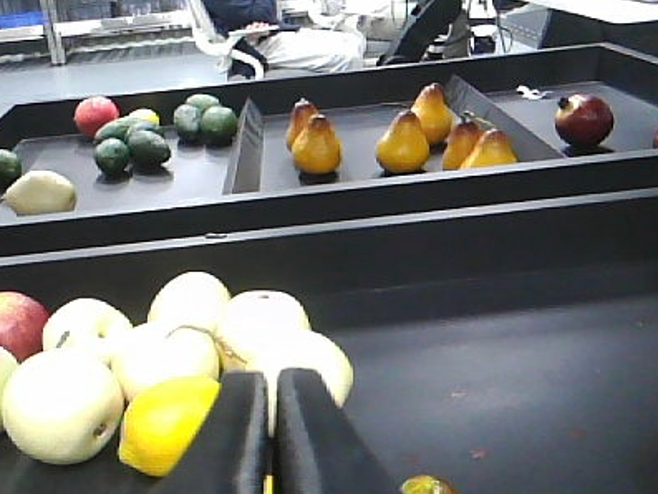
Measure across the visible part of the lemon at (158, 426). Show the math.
True span ≈ 7.0 cm
Edges: (136, 468), (186, 376)
Span in pixels = √((186 − 136)² + (468 − 376)²) = 105 px
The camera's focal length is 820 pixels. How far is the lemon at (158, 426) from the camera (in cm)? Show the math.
Distance from the camera = focal length × true span ÷ span in pixels = 820 × 7.0 ÷ 105 = 54.7 cm
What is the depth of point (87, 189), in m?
1.253
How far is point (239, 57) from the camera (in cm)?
330.3
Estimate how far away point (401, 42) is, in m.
2.548
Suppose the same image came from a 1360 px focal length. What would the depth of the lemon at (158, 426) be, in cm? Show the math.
Distance from the camera = focal length × true span ÷ span in pixels = 1360 × 7.0 ÷ 105 = 90.7 cm
